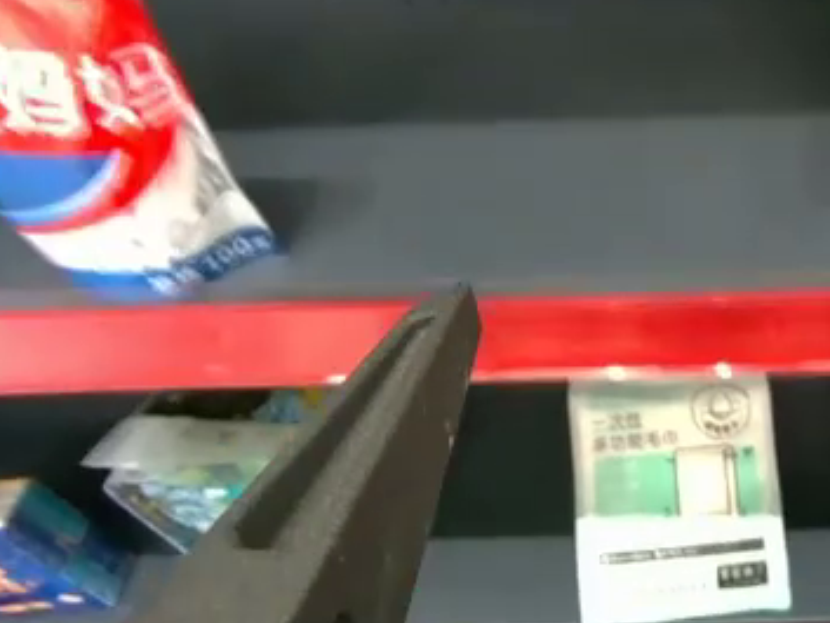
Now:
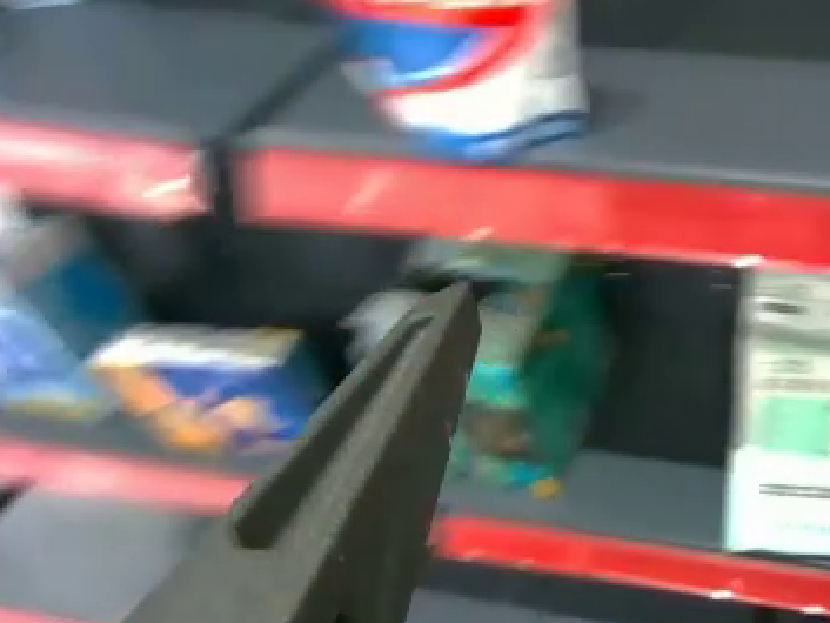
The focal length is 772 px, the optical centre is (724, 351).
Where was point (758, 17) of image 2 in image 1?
[503, 66]
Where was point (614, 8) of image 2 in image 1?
[335, 71]
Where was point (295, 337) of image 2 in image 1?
[23, 486]
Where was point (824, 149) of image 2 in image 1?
[571, 232]
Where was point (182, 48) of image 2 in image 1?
out of view
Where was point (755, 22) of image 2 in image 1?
[500, 73]
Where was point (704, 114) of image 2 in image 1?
[434, 201]
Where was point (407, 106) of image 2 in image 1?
[41, 248]
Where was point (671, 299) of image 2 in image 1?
hidden
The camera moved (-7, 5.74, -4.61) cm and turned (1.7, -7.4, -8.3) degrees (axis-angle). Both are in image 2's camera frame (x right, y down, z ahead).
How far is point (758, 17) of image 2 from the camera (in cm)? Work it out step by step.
Same point in image 1: (503, 66)
Lens distortion: small
Corrected for the turn = (503, 66) rotated by (-1.7, 7.4, 8.3) degrees = (649, 78)
Disparity in x = 649 − 758 = -109 px
Pixels from centre = 649 − 724 = -75 px
Depth = (focal length × move right − pixels from centre × move ahead) / disparity = (772 × (-7) − (-75) × (-4.61)) / (-109) = (-5404 − 345.75) / (-109) = -5749.75 / (-109) = 52.8 cm
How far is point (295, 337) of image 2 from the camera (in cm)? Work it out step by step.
Same point in image 1: (23, 486)
Lens distortion: too large to triangulate
Estimated depth ≈ 65.5 cm
